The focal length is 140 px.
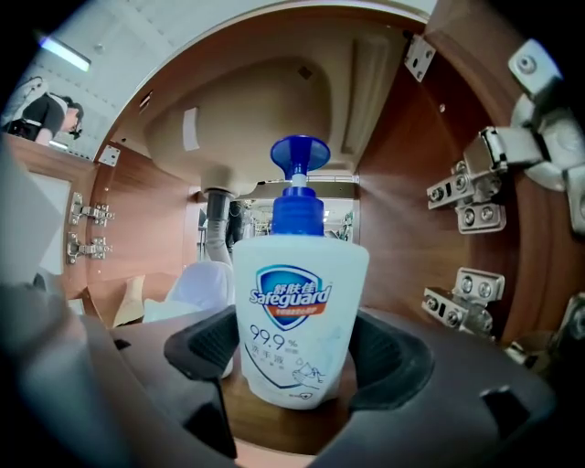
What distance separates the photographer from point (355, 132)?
214 millimetres

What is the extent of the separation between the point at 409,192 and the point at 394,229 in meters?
0.052

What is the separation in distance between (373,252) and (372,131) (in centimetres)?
22.6

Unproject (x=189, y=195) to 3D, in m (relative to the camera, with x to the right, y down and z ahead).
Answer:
(-0.367, -0.161, 0.416)

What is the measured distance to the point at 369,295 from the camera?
0.714 feet

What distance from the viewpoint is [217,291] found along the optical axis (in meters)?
0.129

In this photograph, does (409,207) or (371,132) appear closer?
(409,207)

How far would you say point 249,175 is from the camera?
0.797 ft

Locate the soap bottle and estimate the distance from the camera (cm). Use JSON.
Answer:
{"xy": [300, 288], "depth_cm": 5.9}

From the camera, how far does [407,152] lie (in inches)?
4.51

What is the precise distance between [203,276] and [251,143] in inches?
7.22

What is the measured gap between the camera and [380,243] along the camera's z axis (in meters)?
0.196

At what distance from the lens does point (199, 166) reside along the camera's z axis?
197mm

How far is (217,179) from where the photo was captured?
0.200 m

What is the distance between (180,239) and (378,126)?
0.600 meters

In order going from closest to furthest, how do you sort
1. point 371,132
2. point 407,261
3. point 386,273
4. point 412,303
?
point 412,303 → point 407,261 → point 386,273 → point 371,132

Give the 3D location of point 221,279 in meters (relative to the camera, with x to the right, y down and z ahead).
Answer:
(-0.080, 0.044, 0.144)

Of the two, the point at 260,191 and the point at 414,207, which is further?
the point at 260,191
